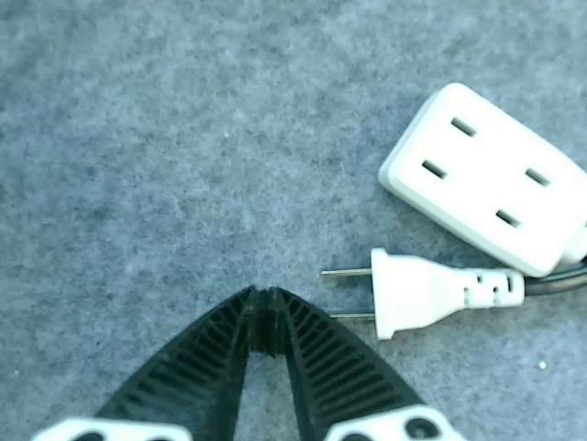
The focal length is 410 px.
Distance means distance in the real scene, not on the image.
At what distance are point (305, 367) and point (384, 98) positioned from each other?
76 millimetres

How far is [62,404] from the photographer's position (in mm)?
125

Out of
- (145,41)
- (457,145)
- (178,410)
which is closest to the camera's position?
(178,410)

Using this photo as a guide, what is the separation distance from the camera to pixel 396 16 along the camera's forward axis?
11.7cm

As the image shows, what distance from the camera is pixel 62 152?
0.12 m

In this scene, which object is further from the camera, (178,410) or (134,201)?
(134,201)

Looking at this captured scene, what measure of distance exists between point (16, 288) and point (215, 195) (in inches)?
2.63

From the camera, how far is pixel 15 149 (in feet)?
0.40

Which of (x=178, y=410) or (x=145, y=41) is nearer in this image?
(x=178, y=410)

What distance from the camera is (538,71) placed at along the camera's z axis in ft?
0.38

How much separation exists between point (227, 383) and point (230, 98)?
0.08m

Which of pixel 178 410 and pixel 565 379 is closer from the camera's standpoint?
pixel 178 410

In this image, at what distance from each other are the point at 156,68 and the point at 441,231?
9.5cm

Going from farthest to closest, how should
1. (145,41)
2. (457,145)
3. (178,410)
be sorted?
(145,41) → (457,145) → (178,410)

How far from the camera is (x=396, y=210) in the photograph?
0.12 metres

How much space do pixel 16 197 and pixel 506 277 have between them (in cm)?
14.0

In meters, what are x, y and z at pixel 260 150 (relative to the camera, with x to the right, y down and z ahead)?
(-0.013, -0.020, 0.120)

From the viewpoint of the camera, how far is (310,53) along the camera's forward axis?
0.12 meters

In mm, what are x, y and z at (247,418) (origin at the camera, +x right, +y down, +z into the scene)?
(-17, 58, 123)

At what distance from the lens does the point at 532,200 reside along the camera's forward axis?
101mm

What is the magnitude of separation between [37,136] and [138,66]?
0.04 metres

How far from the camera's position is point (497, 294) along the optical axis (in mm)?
106

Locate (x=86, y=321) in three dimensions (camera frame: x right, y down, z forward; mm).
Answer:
(-65, 30, 124)
